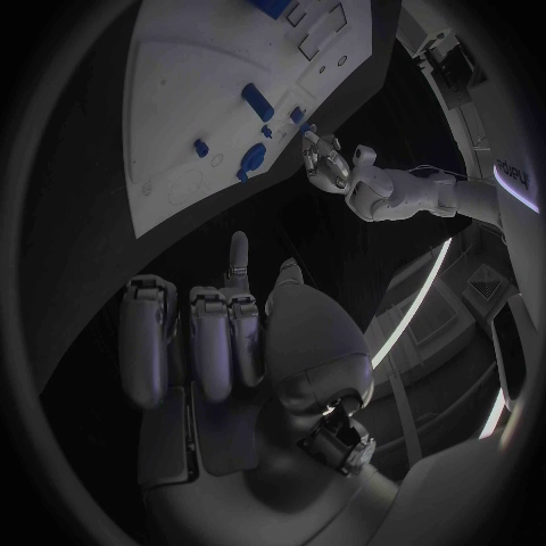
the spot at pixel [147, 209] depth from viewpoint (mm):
158
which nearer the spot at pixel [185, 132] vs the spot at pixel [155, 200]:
spot at pixel [185, 132]
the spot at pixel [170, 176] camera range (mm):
153
